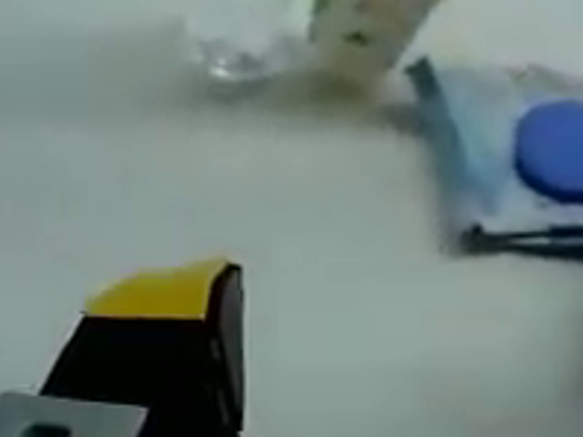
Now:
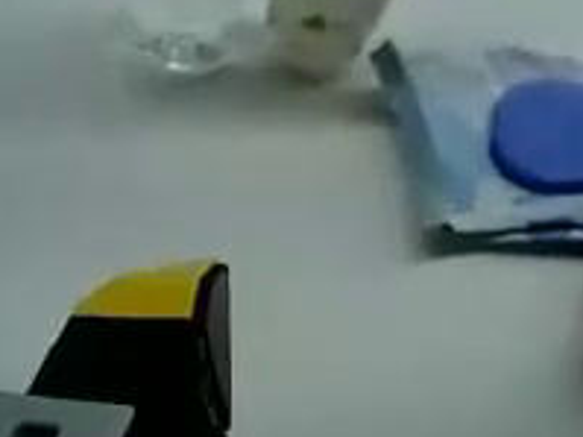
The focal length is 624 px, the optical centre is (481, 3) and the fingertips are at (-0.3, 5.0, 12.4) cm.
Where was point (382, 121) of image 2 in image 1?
[417, 131]
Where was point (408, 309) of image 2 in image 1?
[436, 304]
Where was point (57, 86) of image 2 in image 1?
[108, 87]
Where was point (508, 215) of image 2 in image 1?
[532, 219]
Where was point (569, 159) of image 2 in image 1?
out of view
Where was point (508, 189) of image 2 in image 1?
[531, 196]
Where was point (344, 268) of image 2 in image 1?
[376, 265]
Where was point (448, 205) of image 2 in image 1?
[477, 209]
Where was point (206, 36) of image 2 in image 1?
[252, 46]
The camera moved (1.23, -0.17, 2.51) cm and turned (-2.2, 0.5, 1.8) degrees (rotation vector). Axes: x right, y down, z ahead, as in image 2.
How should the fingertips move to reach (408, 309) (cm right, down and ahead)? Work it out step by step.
Match in image 1: (436, 304)
Lens distortion: too large to triangulate
Depth by eye ~ 22.3 cm
Right of the camera ~ -2.8 cm
Down from the camera ~ 12.0 cm
From the fingertips = (right, down, depth) - fingertips = (-2.8, 12.0, 22.3) - (-0.3, 5.0, 12.4) = (-2.5, 7.0, 9.9) cm
Would the fingertips close on that exact spot? no
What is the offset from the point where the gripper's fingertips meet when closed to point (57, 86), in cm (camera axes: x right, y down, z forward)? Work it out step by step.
Match in image 1: (108, 87)
Lens distortion: too large to triangulate
Depth by eye ~ 22.9 cm
Right of the camera ~ -18.9 cm
Down from the camera ~ 3.7 cm
From the fingertips = (right, down, depth) - fingertips = (-18.9, 3.7, 22.9) - (-0.3, 5.0, 12.4) = (-18.6, -1.3, 10.5) cm
Would the fingertips close on that exact spot? no
